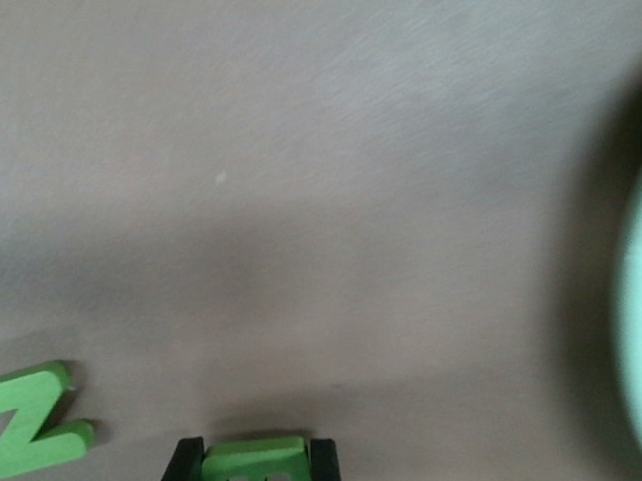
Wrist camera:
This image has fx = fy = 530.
Pixel (x=23, y=308) is how far from the camera?
A) 5 cm B) 15 cm C) 8 cm D) 2 cm
B
What depth would a depth sensor at the camera report for pixel (x=438, y=361)?
A) 16 cm B) 31 cm
A
What is the distance between pixel (x=438, y=361) and pixel (x=236, y=115), measured point to point?
A) 1 cm B) 2 cm C) 5 cm D) 10 cm
D
what depth is pixel (x=517, y=477) at
A) 8 cm B) 17 cm
B
How far off is pixel (x=451, y=330) from whoever took this picture?
A) 11 cm B) 7 cm C) 5 cm D) 16 cm
D
is the camera less than 40 cm away from pixel (x=564, y=25)
A) Yes B) No
A
How far back from the lens is pixel (x=236, y=115)?
A) 15 cm B) 23 cm
A
So how far away from us is pixel (x=533, y=393) in this picture?
A) 60 cm B) 17 cm C) 32 cm
B
